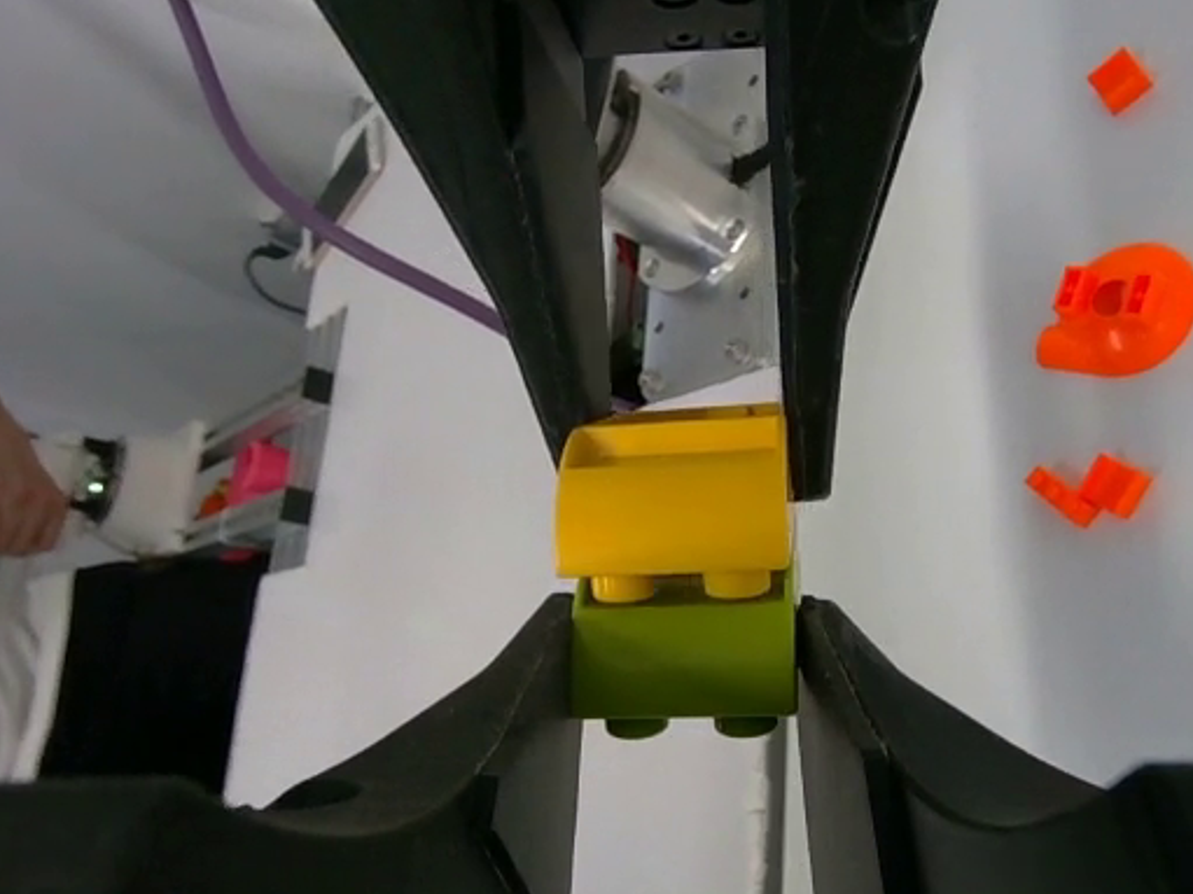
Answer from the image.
will need to grip the yellow lego at (673, 493), how wide is it
Tell me briefly. -> Approximately 31 mm.
From this vantage point, how far off is the yellow lego at (673, 493)? Tell me briefly. -> About 123 mm.
Find the distance between the small orange-red plastic brick at (1119, 80) and the camera. Tell me briefly. -> I'd estimate 322 mm.
